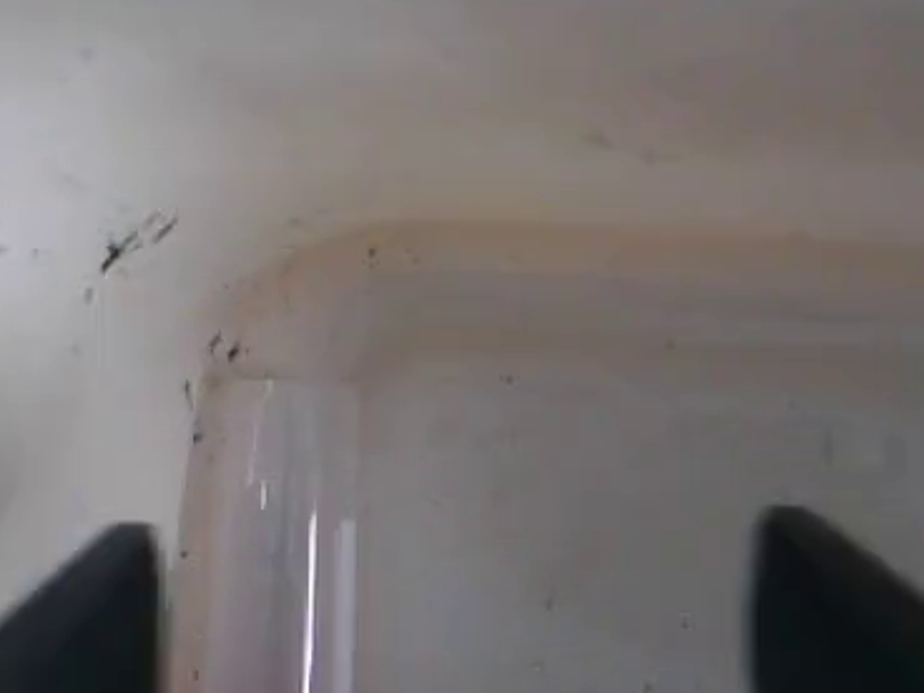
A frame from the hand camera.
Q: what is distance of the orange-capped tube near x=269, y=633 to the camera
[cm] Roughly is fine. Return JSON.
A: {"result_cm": 25}
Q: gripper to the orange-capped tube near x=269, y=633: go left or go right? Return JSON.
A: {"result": "left"}
